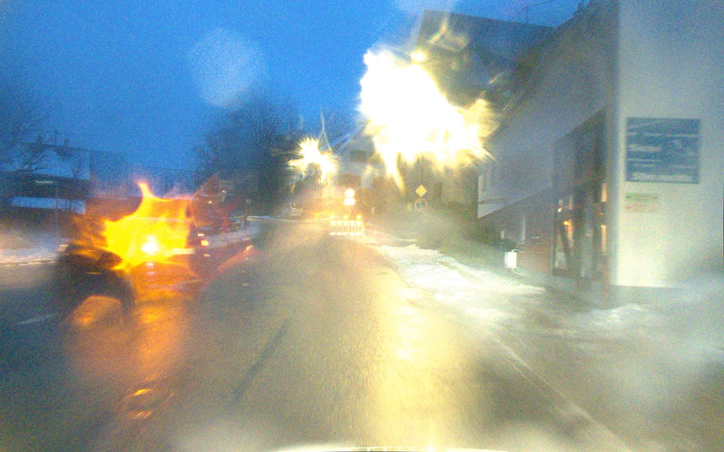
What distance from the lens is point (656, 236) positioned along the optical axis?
33.3 ft

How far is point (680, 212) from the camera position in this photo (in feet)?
33.3

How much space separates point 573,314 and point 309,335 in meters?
4.56

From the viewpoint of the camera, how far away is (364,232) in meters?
38.3

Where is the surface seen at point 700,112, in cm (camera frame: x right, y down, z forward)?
(556, -176, 1018)

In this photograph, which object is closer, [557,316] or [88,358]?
[88,358]

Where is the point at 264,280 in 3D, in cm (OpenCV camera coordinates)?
(-254, 136, 1491)

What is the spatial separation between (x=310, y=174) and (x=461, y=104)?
37.5ft

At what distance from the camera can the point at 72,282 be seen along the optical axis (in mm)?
13251

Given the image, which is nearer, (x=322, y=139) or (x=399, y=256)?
(x=399, y=256)

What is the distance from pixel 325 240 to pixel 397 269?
20.0 metres

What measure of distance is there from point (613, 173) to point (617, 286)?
1838 mm

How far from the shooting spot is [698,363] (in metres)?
6.95

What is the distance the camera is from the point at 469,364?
6.68 metres

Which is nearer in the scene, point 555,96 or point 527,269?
point 555,96

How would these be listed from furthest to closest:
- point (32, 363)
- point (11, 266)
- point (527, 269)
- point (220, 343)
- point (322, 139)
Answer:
point (322, 139) > point (11, 266) > point (527, 269) > point (220, 343) > point (32, 363)

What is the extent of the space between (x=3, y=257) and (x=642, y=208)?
2220 cm

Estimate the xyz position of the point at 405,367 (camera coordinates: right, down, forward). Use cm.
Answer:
(41, 150, 660)

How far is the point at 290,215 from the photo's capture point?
73.6 meters

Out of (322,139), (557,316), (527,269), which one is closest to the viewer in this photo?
(557,316)

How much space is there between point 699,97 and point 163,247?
9.89 m

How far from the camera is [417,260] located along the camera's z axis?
68.6ft

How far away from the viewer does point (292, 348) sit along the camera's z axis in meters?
7.31
